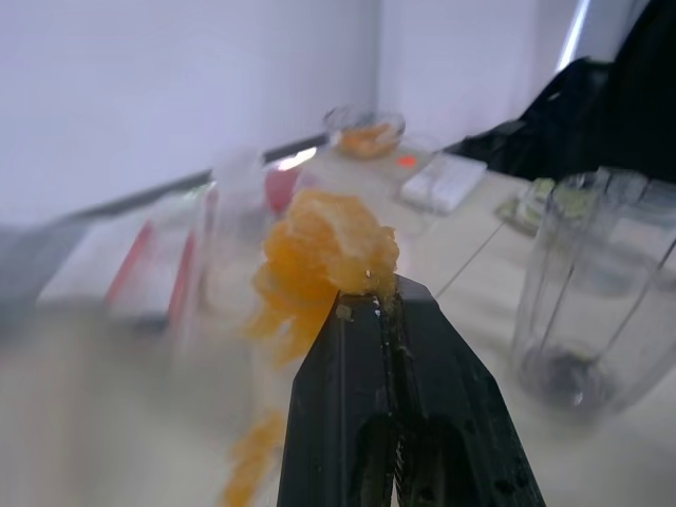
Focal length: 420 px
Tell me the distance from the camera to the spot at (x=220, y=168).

38.3 cm

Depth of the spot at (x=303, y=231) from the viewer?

9.4 cm

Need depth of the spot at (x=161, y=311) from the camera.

38.5 cm

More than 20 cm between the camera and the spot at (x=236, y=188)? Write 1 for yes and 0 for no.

1

